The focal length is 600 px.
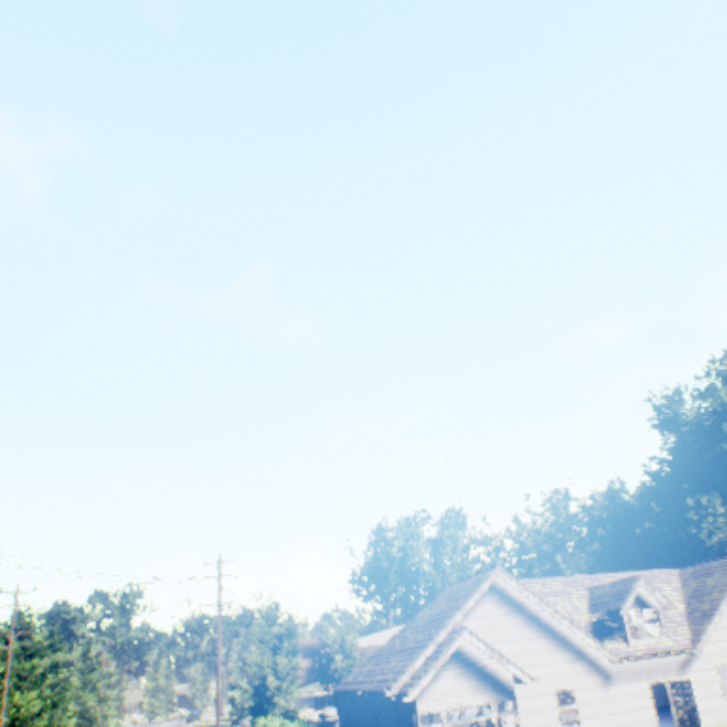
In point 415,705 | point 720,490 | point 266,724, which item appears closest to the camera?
point 415,705

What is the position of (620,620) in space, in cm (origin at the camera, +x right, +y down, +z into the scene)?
(1219, 1226, 2579)

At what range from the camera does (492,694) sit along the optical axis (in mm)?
21402

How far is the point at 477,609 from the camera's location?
24.1 metres

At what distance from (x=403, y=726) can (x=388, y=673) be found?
8.06ft

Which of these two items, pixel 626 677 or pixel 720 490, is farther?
pixel 720 490

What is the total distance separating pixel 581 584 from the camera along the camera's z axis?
30371mm

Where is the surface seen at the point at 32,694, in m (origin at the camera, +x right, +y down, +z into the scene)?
(-25.68, 26.46, 47.54)

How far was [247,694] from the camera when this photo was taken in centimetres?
6915

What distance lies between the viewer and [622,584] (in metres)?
26.9

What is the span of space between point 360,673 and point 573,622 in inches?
426

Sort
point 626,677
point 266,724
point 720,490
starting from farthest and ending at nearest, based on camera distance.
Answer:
point 720,490
point 266,724
point 626,677

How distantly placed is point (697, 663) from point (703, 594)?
435cm

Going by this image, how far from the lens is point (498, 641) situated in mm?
23586

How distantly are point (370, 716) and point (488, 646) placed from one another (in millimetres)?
6809

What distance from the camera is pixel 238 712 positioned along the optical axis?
68722 millimetres

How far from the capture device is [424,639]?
23.6 metres

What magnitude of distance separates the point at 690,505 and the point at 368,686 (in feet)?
181

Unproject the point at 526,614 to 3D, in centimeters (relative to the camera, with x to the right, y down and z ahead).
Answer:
(719, 1115, 2442)

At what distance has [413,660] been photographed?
22109mm

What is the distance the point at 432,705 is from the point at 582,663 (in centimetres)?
775

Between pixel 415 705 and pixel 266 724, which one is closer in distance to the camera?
pixel 415 705
